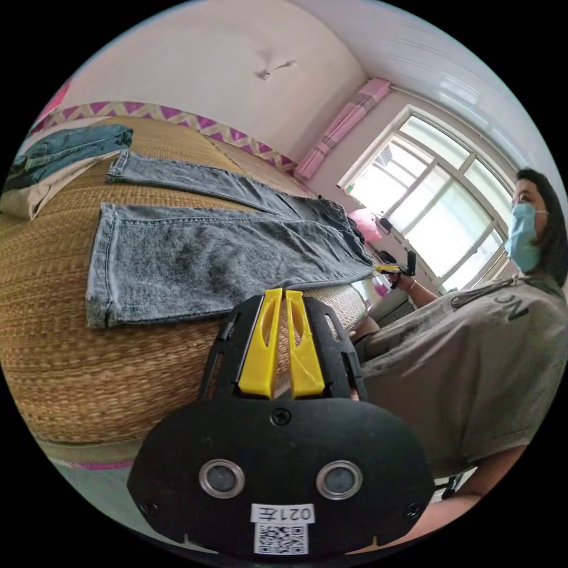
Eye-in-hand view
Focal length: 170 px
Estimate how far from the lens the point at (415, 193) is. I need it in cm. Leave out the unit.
177.1
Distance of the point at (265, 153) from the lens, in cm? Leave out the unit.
214.0
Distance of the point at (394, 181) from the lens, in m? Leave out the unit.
1.943
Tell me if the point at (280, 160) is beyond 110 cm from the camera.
yep
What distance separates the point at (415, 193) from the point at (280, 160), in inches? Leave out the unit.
88.5
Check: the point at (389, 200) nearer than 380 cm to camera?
yep
